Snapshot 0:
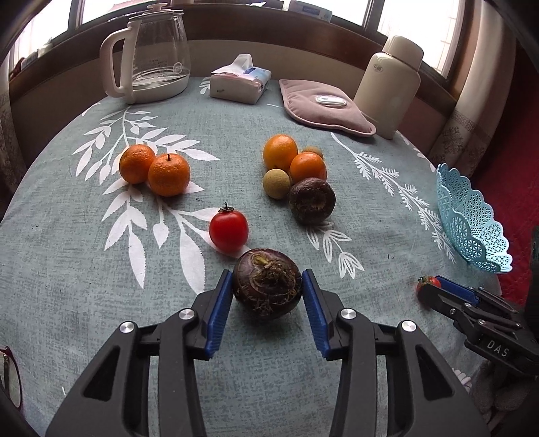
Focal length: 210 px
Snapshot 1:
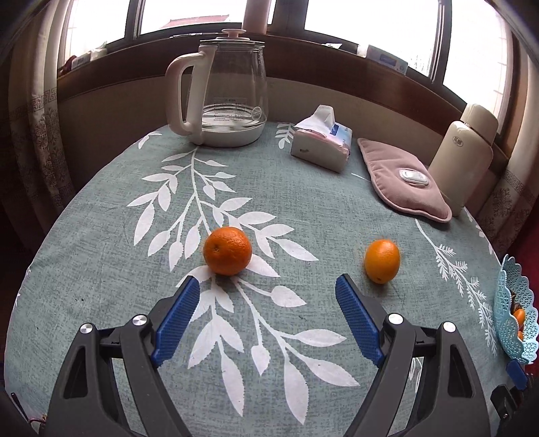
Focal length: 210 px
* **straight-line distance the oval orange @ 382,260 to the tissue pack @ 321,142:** 21.0 centimeters
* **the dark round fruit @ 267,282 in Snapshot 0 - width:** 4.4 centimeters
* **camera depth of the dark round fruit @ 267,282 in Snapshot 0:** 10.7 centimeters
